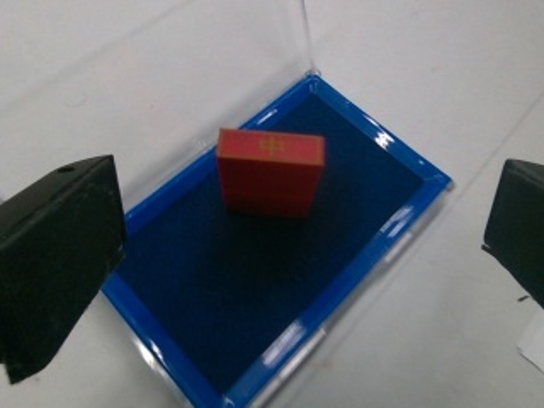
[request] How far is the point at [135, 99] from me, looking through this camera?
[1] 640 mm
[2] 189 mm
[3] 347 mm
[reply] 2
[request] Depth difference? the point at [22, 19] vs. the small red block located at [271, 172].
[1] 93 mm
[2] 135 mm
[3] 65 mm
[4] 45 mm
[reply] 1
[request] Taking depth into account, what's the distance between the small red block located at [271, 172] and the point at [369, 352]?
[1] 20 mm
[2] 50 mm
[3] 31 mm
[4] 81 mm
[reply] 4
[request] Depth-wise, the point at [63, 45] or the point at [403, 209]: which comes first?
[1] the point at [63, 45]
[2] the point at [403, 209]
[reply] 2
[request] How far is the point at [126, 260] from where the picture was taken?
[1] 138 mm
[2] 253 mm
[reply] 1
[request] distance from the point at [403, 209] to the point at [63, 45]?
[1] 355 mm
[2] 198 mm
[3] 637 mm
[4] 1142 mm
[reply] 2
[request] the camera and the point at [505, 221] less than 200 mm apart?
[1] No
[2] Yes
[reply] 2
